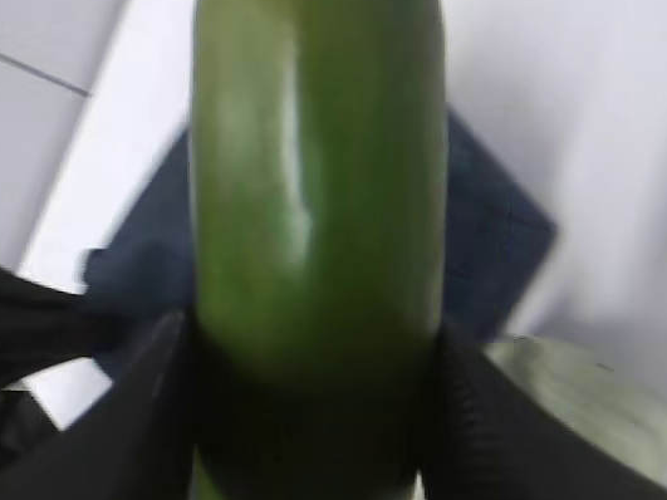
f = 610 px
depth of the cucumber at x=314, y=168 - 82mm
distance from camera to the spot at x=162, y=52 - 639mm
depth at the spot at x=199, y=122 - 91mm
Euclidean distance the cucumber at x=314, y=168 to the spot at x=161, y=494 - 45mm
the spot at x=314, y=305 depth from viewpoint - 87mm
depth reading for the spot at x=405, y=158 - 86mm
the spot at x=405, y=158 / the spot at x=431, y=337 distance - 31mm
